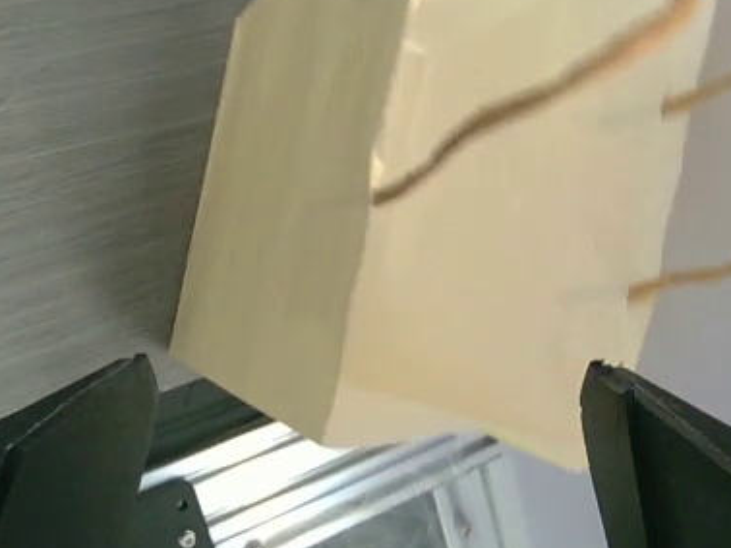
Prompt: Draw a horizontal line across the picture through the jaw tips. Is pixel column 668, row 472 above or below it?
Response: below

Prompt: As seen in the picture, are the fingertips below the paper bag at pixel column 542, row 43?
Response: yes

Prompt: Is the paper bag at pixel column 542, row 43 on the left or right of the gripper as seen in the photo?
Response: right

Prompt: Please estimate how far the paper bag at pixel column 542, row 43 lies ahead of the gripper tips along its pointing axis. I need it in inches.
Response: roughly 9.4 in

